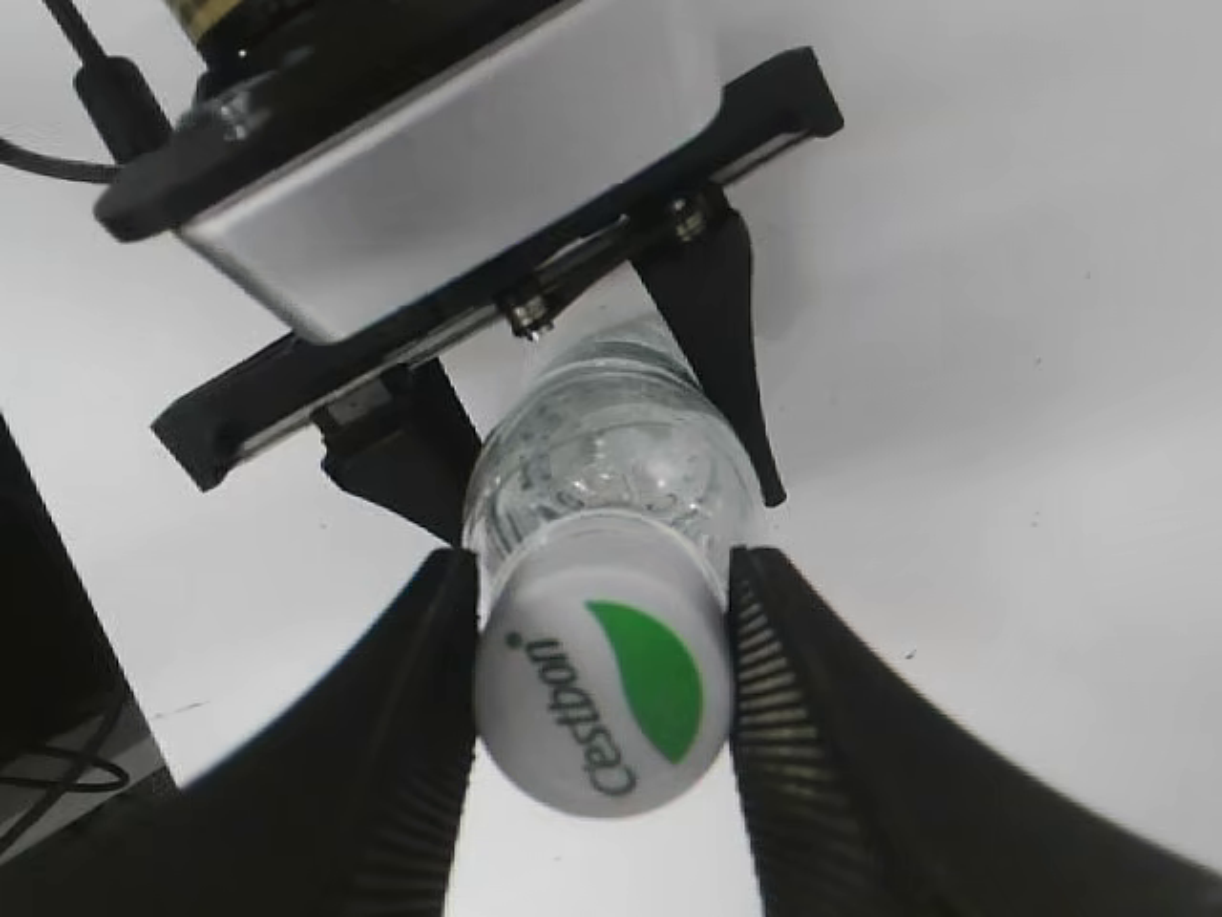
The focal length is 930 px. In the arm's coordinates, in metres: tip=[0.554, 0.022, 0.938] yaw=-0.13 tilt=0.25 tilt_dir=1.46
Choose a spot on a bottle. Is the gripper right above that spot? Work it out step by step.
Bottle: pixel (596, 459)
Where the gripper would land: (606, 619)
Gap right in the image ≈ -0.002 m
Gap up in the image ≈ 0.012 m
Image right, in the arm's axes = (cos(yaw), sin(yaw)) = (cos(-0.13), sin(-0.13)) = (0.992, -0.130)
Image up, in the arm's axes = (-sin(yaw), cos(yaw)) = (0.130, 0.992)
Move = gap right · image right + gap up · image up = -0.002 · (0.992, -0.130) + 0.012 · (0.130, 0.992) = (0.000, 0.012) m
Goal = tip + move = (0.554, 0.022) + (0.000, 0.012) = (0.554, 0.034) m
Length of the move = √(0.000² + 0.012²) = 0.012 m
Lined up (within 0.02 m)? 0.012 < 0.02, so yes
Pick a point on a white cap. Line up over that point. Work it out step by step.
White cap: pixel (604, 700)
Where the gripper would land: (606, 619)
Gap right in the image ≈ -0.001 m
Gap up in the image ≈ -0.002 m
Image right, in the arm's axes = (cos(yaw), sin(yaw)) = (cos(-0.13), sin(-0.13)) = (0.992, -0.130)
Image up, in the arm's axes = (-sin(yaw), cos(yaw)) = (0.130, 0.992)
Move = gap right · image right + gap up · image up = -0.001 · (0.992, -0.130) + (-0.002) · (0.130, 0.992) = (-0.001, -0.002) m
Goal = tip + move = (0.554, 0.022) + (-0.001, -0.002) = (0.553, 0.020) m
Length of the move = √((-0.001)² + (-0.002)²) = 0.002 m
Lined up to begin with (within 0.02 m)? 0.002 < 0.02, so yes
